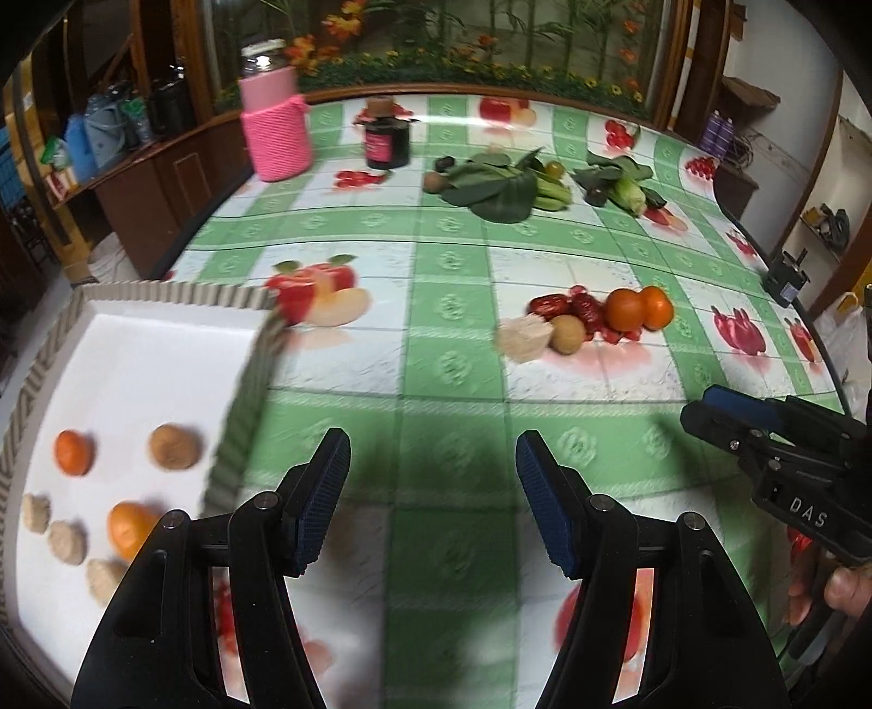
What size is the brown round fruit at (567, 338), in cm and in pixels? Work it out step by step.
Physical size ≈ 2.5 cm
Endpoints: (567, 314), (567, 355)
Size in pixels = 355 - 314 = 41 px
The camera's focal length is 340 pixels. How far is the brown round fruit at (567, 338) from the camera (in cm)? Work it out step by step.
Depth = focal length · physical size / size in pixels = 340 · 2.5 / 41 = 20.7 cm
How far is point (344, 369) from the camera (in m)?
0.194
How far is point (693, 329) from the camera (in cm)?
22.5
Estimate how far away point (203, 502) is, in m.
0.107
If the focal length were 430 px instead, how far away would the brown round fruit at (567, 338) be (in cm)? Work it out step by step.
Depth = focal length · physical size / size in pixels = 430 · 2.5 / 41 = 26.2 cm
